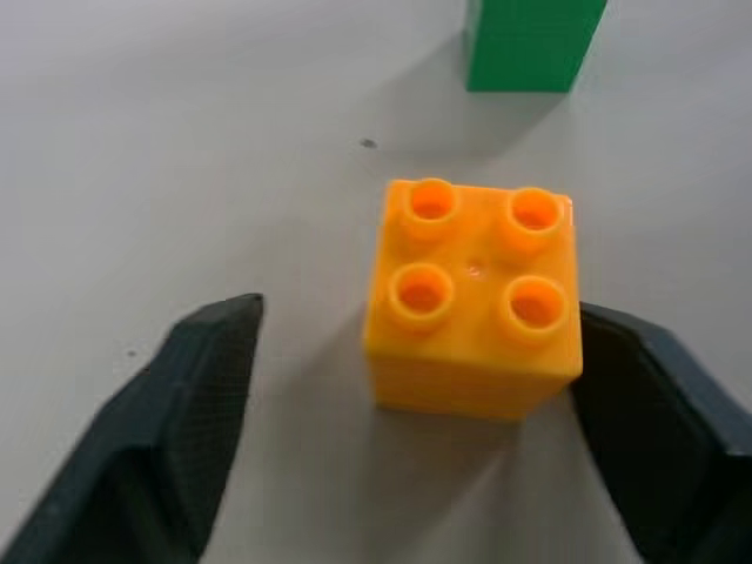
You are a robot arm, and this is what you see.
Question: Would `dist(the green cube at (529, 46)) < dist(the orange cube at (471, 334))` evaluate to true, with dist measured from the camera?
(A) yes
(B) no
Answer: B

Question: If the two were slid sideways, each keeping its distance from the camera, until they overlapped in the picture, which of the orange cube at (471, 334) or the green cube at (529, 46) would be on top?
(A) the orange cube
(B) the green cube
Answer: A

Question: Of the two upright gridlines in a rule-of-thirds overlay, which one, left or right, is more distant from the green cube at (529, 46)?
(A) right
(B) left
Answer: B

